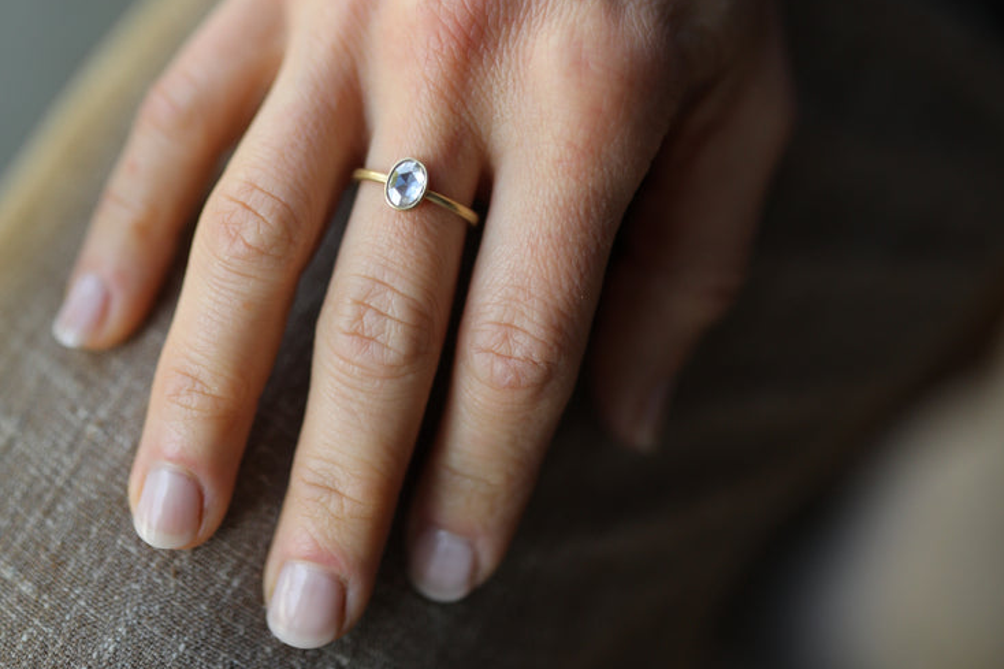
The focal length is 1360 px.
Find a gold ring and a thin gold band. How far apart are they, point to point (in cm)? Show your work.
Gold ring: at (412, 188), depth: about 18.7 cm
Thin gold band: at (428, 194), depth: about 18.7 cm
Offset across the image: about 0.2 cm
Depth offset = 18.7 - 18.7 = 0.0 cm
Straight-line distance = sqrt(offset across the image^2 + depth offset^2) = sqrt(0.2^2 + 0.0^2) = 0.2 cm
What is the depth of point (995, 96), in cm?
27.3
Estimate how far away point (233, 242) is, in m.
0.186
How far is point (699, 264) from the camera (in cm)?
21.1
